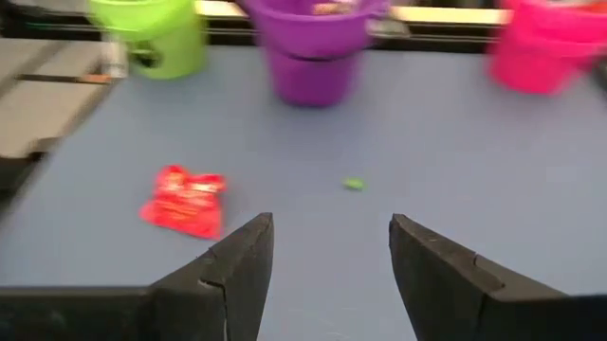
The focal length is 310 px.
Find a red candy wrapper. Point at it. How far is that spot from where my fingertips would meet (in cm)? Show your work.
Where the fingertips would meet: at (334, 224), depth ≈ 10.9 cm
Red candy wrapper: at (182, 208), depth ≈ 29.1 cm
Ahead = object depth - fingertip depth = 29.1 - 10.9 = 18.2 cm
Right of the fingertips ≈ -12.7 cm
Down from the fingertips ≈ 1.7 cm
Distance = √(ahead² + right² + down²) = √(18.2² + (-12.7)² + 1.7²) = 22.3 cm
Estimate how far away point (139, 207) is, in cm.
31.1
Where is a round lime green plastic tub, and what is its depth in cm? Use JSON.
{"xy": [156, 25], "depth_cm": 38.7}
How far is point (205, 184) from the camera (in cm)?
29.5
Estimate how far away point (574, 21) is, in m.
0.355
